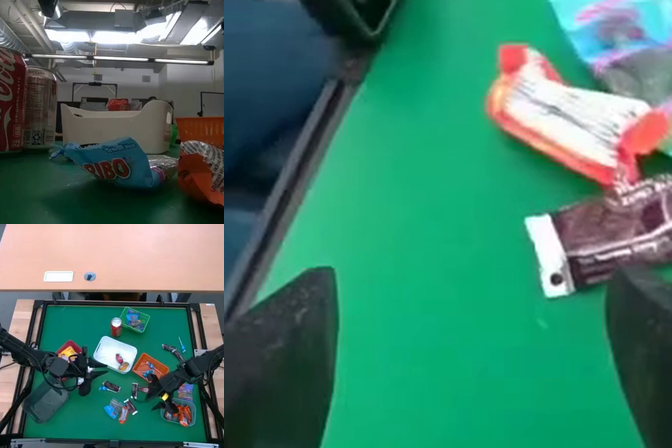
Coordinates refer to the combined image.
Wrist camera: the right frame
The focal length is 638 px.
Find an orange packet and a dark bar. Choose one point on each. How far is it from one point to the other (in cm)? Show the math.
Orange packet: at (567, 122), depth ~ 24.4 cm
Dark bar: at (645, 228), depth ~ 22.6 cm
Gap in the image plane ~ 4.6 cm
Depth gap = 24.4 - 22.6 = 1.8 cm
Distance = sqrt(gap in the image plane**2 + depth gap**2) = sqrt(4.6**2 + 1.8**2) = 4.9 cm
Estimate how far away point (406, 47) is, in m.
0.314
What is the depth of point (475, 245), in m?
0.260
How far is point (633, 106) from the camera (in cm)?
23.3
